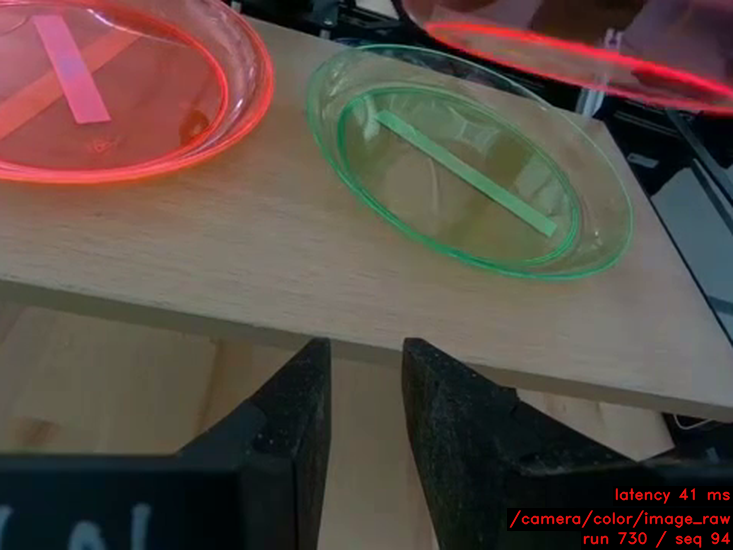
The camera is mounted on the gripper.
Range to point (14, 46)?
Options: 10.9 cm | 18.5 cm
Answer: 18.5 cm
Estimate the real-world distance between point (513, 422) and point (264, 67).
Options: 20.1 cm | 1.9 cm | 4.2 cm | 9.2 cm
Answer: 20.1 cm
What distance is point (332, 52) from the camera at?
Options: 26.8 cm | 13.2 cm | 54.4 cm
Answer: 26.8 cm
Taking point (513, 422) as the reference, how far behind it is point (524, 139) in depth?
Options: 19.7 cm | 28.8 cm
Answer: 19.7 cm
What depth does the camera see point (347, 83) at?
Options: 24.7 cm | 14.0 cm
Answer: 24.7 cm
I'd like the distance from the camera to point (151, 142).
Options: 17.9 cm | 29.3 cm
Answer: 17.9 cm
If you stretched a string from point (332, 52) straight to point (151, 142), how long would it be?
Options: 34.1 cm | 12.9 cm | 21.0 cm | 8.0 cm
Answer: 12.9 cm
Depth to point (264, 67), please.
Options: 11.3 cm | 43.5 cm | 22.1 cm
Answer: 22.1 cm
